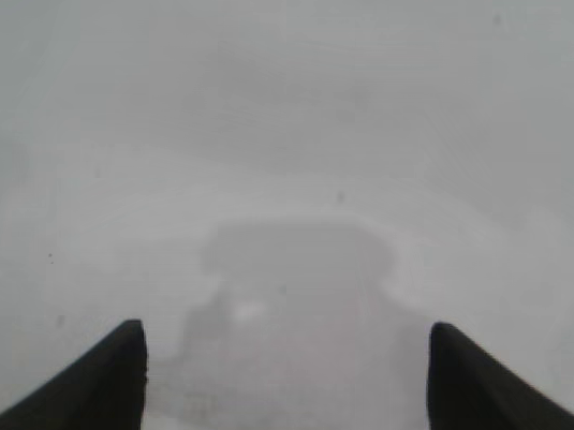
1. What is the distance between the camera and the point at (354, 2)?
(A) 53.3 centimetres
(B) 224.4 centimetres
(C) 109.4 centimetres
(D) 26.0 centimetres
D
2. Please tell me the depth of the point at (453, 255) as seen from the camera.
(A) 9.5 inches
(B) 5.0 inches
A
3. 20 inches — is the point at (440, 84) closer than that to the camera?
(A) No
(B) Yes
B
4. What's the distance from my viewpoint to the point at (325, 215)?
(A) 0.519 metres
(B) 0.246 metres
B
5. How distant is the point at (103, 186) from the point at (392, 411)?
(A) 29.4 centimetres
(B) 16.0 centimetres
B
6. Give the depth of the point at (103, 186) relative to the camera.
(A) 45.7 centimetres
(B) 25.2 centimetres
B
